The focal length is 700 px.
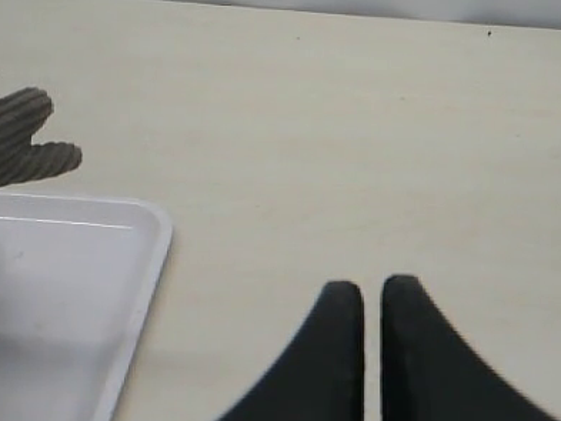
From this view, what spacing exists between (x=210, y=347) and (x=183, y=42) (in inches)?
13.90

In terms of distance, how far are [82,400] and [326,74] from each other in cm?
35.8

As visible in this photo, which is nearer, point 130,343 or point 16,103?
point 16,103

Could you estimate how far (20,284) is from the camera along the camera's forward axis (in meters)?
0.395

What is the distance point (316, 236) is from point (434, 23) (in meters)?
0.364

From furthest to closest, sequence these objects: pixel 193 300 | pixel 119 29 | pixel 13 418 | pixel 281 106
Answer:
1. pixel 119 29
2. pixel 281 106
3. pixel 193 300
4. pixel 13 418

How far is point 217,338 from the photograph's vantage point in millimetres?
371

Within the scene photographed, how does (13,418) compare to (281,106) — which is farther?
(281,106)

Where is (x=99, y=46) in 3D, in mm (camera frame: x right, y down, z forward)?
(-157, -143, 622)

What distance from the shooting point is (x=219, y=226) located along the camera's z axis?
1.447ft

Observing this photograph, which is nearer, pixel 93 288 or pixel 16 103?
pixel 16 103

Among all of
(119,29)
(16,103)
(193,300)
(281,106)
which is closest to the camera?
(16,103)

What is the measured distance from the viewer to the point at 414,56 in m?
0.644

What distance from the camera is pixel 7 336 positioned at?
368mm

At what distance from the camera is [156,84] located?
57.4 centimetres

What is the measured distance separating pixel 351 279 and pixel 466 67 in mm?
309

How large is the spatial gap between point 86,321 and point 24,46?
32.8 cm

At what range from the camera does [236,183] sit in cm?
47.6

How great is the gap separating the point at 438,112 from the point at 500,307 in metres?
0.216

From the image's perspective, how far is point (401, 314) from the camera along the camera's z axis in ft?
0.329

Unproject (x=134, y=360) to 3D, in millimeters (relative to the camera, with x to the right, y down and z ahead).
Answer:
(-70, 72, 358)

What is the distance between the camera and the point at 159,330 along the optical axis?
0.372m

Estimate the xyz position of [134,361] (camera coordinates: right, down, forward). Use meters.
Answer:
(-0.070, 0.073, 0.357)
